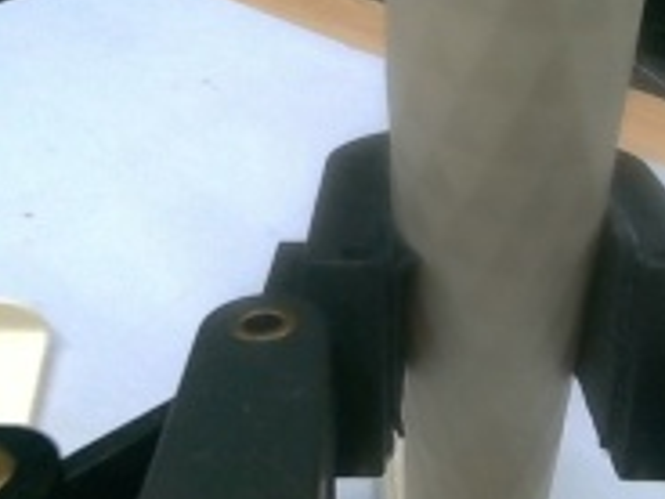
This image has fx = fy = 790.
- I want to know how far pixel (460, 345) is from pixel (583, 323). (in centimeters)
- About 1.5 cm.
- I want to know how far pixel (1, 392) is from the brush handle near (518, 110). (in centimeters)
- About 23.2 cm.
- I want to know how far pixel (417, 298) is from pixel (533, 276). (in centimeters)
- About 1.4 cm.
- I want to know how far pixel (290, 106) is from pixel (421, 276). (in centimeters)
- About 31.8 cm.
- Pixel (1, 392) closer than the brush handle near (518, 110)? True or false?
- False
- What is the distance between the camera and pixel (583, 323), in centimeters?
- Depth: 9.0 cm.
